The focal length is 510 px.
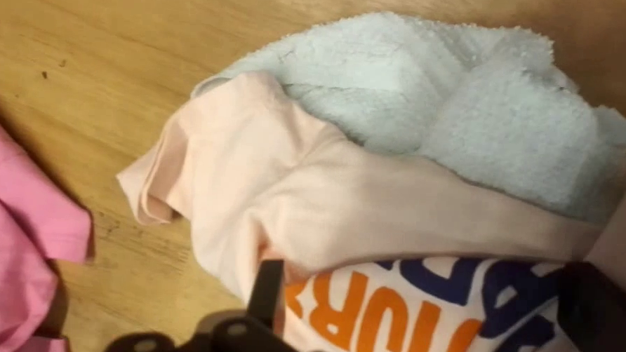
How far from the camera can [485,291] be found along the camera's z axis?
17.7cm

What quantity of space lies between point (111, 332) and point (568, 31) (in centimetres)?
33.6

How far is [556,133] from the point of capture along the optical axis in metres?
0.180

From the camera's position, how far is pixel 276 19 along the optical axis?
27.0 cm

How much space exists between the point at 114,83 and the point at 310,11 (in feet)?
0.418

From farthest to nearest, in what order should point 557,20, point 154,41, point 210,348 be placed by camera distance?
point 154,41 > point 557,20 > point 210,348

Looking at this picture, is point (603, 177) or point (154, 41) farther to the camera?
point (154, 41)

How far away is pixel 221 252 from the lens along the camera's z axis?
0.252m

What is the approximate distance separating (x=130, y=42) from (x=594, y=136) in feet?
0.800

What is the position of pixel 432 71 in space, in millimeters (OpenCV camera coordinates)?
(52, -45, 224)

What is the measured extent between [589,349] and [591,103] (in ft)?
0.439

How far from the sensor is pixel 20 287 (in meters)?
0.342

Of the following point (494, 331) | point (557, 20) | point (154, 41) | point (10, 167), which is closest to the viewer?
point (494, 331)

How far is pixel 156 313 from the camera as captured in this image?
0.344 m

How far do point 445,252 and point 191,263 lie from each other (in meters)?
0.185

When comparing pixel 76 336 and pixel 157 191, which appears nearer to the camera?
pixel 157 191

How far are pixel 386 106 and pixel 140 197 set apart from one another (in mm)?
135

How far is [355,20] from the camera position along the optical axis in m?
0.251

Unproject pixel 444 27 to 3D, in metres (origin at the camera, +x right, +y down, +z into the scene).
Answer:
(0.057, -0.064, 0.225)

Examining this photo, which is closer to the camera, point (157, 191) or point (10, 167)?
point (157, 191)

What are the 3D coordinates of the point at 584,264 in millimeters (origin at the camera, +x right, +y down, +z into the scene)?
(79, 26, 146)

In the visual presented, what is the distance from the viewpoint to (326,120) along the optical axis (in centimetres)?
26.0

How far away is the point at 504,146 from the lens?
18.8cm
